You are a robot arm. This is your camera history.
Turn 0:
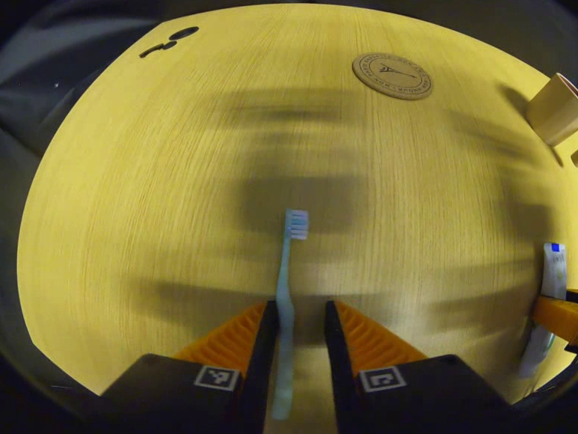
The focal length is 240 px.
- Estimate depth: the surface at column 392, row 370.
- 6.6 cm
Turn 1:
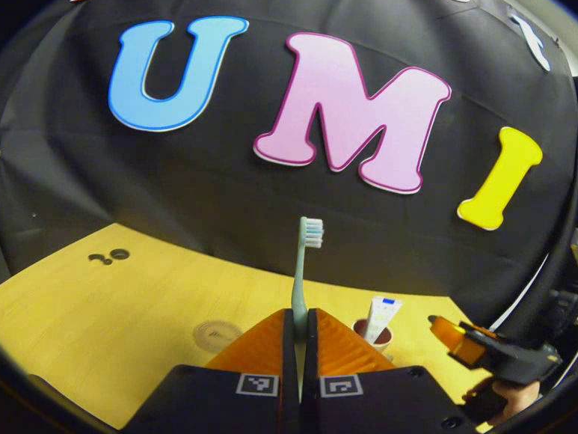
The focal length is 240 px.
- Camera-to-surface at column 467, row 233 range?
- 52.1 cm
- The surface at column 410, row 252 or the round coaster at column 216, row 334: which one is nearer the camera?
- The round coaster at column 216, row 334
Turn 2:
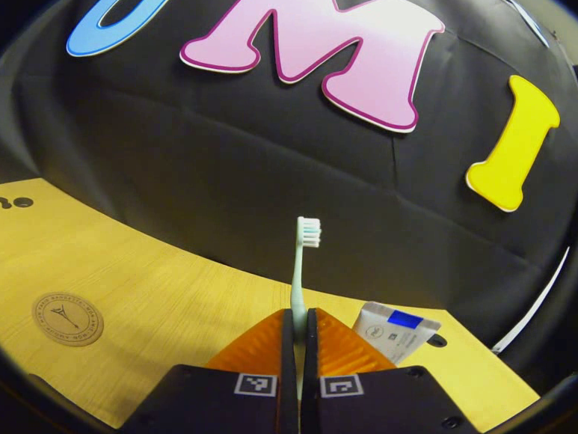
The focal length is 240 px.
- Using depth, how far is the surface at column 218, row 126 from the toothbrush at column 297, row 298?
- 27.3 cm
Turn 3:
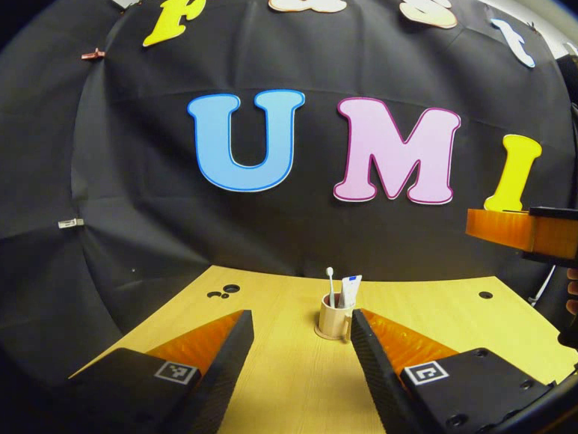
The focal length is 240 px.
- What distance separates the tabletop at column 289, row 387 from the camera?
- 33.6 cm
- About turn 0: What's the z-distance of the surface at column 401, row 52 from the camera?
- 21.4 cm
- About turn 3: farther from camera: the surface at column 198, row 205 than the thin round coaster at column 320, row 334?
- Yes
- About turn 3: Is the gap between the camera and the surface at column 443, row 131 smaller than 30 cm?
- No
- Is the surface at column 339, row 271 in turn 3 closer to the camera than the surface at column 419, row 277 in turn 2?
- No
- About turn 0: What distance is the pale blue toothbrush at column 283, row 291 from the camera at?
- 14.5 cm
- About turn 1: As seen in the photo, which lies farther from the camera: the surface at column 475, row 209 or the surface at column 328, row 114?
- The surface at column 475, row 209
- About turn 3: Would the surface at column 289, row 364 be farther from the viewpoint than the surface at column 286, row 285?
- No
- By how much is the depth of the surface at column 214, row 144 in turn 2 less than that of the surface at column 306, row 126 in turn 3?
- 26.2 cm
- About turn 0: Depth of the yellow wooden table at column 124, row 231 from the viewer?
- 15.9 cm
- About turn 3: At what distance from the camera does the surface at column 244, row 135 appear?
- 59.2 cm
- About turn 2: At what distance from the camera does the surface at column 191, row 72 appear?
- 26.1 cm
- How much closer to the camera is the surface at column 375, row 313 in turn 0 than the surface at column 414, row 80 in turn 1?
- 22.8 cm
